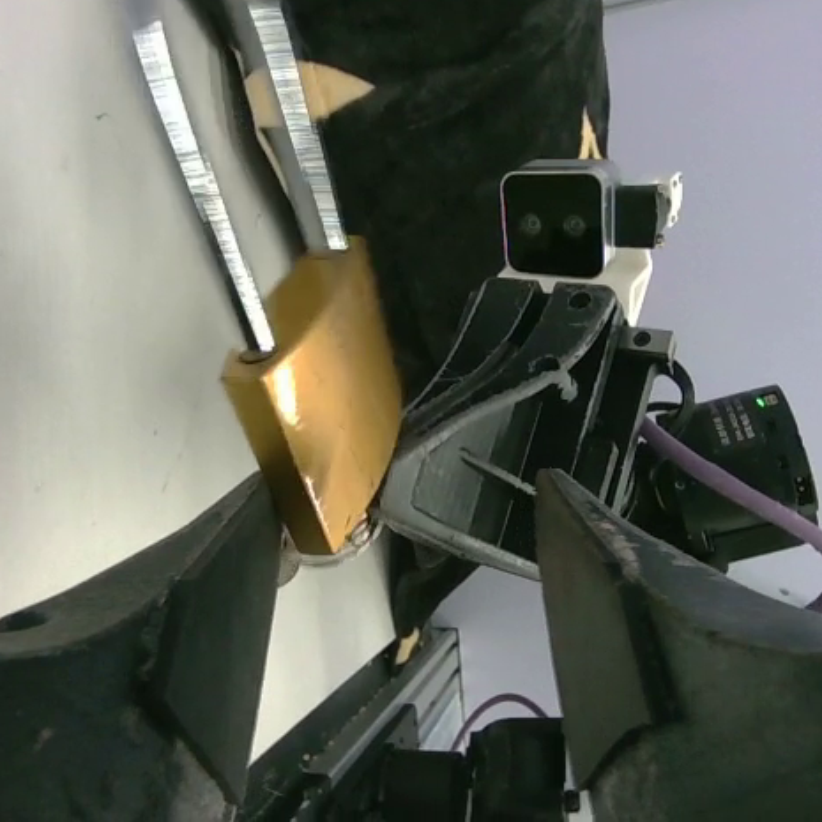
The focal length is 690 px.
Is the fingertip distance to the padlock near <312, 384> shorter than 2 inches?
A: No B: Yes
B: Yes
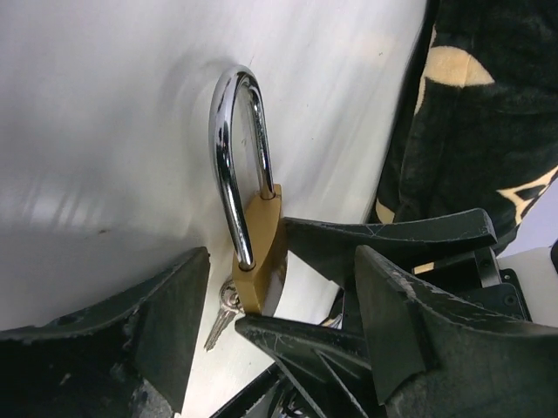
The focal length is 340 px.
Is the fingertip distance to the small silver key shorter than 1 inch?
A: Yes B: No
B: No
